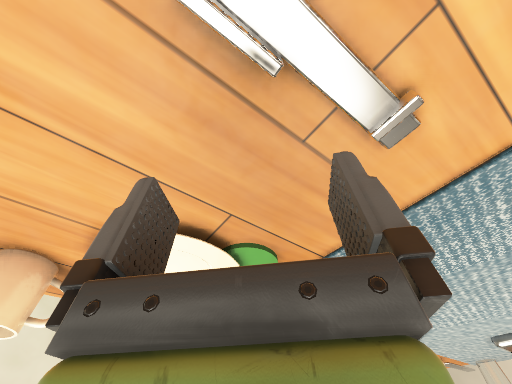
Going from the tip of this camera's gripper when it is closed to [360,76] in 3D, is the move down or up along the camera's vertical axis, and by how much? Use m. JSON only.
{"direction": "up", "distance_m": 0.087}

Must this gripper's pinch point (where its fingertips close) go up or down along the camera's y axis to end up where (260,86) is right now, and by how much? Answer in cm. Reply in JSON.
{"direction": "up", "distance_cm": 8.6}

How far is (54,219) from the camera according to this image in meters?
0.291

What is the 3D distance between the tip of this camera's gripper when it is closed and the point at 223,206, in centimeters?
15.3

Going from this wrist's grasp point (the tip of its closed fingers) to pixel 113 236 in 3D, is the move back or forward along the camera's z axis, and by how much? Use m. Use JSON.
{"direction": "back", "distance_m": 0.039}

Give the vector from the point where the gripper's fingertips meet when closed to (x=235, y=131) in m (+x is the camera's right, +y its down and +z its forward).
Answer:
(-0.014, -0.056, 0.080)

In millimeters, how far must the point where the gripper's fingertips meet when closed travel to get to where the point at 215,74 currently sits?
107

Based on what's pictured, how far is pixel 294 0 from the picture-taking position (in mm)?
141

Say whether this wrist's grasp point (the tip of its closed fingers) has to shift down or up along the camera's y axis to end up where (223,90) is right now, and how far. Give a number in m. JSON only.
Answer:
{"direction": "up", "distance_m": 0.083}

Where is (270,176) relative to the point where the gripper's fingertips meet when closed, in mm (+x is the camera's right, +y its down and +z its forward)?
(21, -16, 117)

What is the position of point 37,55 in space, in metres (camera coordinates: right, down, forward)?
(-0.163, -0.102, 0.168)

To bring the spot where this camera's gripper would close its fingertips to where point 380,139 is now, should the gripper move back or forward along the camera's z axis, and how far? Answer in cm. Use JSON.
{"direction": "forward", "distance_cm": 6.8}

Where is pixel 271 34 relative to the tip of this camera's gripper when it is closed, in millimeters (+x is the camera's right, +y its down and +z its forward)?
(16, -106, 22)

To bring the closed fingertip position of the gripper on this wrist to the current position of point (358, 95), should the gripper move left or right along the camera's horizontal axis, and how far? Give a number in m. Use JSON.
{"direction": "right", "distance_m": 0.088}

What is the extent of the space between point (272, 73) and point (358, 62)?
6.7 cm

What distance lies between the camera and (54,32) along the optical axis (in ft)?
0.521

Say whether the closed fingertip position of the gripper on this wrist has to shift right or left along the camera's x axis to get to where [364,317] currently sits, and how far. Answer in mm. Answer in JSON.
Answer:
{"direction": "right", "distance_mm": 31}

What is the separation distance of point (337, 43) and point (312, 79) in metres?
0.027

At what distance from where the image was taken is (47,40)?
162 millimetres

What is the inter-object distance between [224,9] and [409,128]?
177 mm
